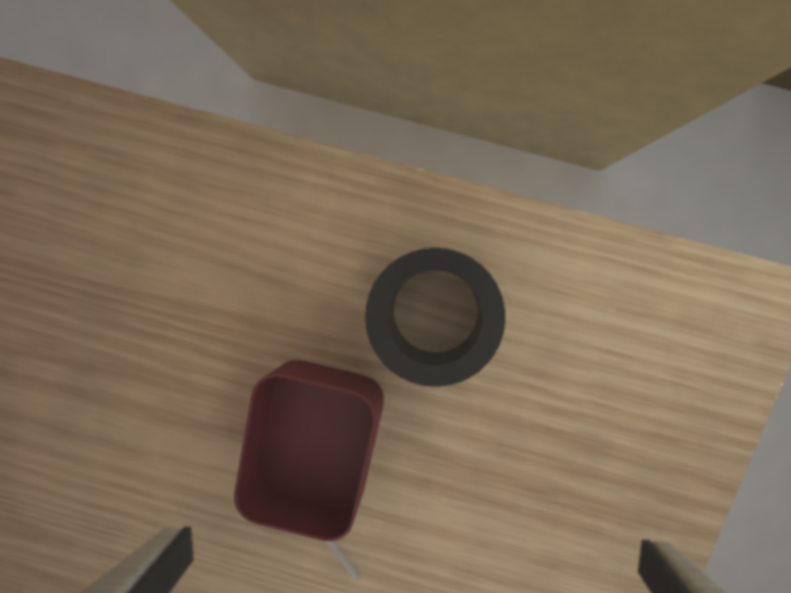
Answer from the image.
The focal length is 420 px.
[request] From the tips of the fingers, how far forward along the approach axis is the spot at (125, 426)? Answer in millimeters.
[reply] Around 306 mm
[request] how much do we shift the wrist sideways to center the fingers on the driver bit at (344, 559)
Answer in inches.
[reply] Left by 3.0 in
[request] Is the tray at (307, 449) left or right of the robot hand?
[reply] Left
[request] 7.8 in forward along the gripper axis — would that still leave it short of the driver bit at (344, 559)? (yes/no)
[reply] Yes
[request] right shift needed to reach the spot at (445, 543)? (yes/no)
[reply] Yes
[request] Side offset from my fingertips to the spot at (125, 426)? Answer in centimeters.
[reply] Left by 29.2 cm
